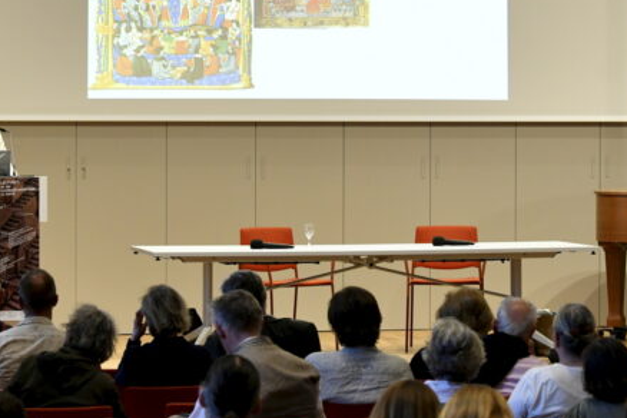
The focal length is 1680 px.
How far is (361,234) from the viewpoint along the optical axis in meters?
11.5

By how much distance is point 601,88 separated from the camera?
11608mm

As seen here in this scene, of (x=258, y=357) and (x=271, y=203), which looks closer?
(x=258, y=357)

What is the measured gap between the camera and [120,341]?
37.6ft

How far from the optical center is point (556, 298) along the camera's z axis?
11.8 metres

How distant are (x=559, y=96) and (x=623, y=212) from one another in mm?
1599

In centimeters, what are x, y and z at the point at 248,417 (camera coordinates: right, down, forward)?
(-16, 52, 424)

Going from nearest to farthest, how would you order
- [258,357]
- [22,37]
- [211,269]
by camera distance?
1. [258,357]
2. [211,269]
3. [22,37]

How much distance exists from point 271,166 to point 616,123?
2.43 meters

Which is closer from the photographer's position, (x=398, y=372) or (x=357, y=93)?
(x=398, y=372)

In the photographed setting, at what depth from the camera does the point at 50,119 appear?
11.1 m

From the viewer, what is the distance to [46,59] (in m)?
11.2

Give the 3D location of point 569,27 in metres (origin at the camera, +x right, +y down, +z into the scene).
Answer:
(1.77, -1.25, 11.54)

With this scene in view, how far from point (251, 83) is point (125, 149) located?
0.94 meters

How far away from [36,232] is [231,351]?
301 cm

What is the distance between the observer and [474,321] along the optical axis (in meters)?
6.07

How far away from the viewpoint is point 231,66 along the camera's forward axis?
11279mm

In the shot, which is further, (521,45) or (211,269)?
(521,45)

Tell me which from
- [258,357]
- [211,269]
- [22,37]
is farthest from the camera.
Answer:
[22,37]

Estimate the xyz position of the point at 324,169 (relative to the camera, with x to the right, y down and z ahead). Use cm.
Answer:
(7, -27, 1143)

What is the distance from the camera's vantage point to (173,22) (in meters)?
11.2

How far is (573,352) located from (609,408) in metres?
0.70

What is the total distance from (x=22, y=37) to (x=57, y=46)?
0.24 meters
